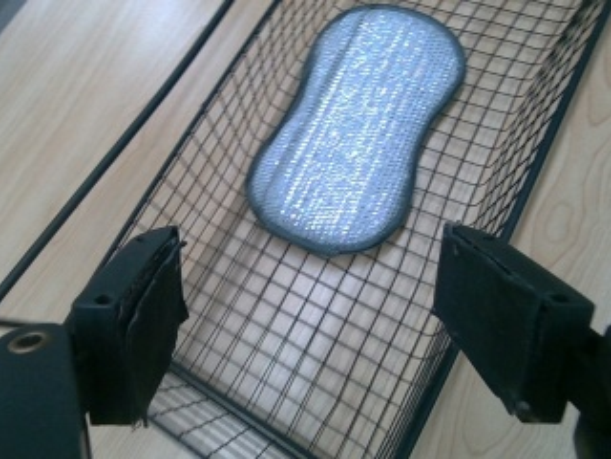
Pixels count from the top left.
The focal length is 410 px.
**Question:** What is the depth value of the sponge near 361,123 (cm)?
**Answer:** 25.0

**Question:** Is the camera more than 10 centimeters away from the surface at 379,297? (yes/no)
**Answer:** yes

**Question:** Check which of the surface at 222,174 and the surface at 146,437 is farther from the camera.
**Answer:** surface at 222,174

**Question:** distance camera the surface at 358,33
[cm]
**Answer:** 27.0

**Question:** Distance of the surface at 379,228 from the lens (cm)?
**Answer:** 23.1

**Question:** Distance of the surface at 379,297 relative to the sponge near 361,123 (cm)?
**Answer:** 10.2

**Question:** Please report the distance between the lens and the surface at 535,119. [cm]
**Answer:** 23.4

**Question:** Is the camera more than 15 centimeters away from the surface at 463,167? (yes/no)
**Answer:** yes

